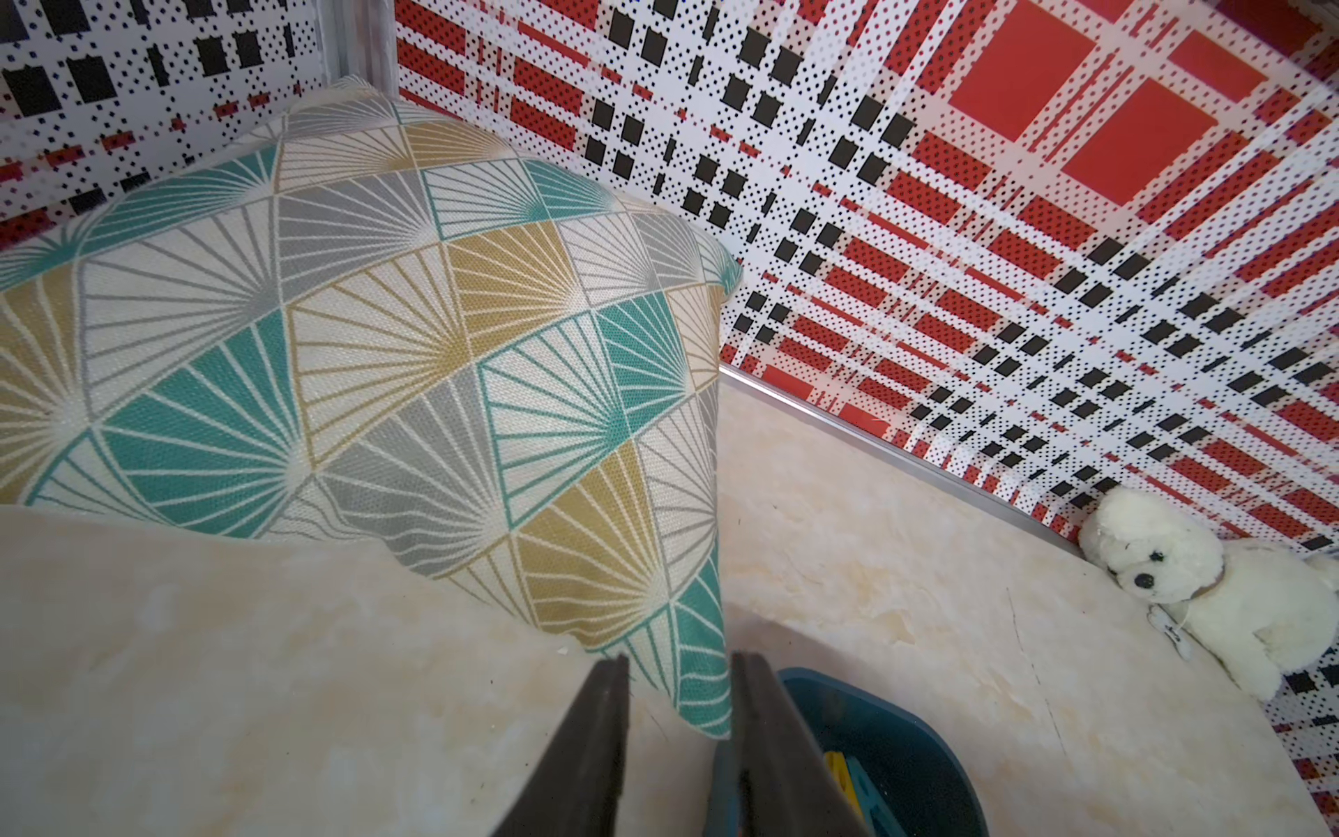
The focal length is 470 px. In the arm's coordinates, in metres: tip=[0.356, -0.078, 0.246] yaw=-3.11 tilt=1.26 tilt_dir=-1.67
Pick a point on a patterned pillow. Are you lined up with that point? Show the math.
Patterned pillow: at (369, 333)
Spot straight below the gripper: (508, 816)
Gap right in the image ≈ -0.117 m
Gap up in the image ≈ 0.140 m
Image right, in the arm's axes = (cos(yaw), sin(yaw)) = (cos(-3.11), sin(-3.11)) = (-1.000, -0.032)
Image up, in the arm's axes = (-sin(yaw), cos(yaw)) = (0.032, -1.000)
Move = gap right · image right + gap up · image up = -0.117 · (-1.000, -0.032) + 0.140 · (0.032, -1.000) = (0.121, -0.136) m
Goal = tip + move = (0.356, -0.078) + (0.121, -0.136) = (0.477, -0.214) m
Distance to move = √(0.121² + (-0.136)²) = 0.182 m
Lined up (within 0.02 m)? 0.182 ≥ 0.02, so no
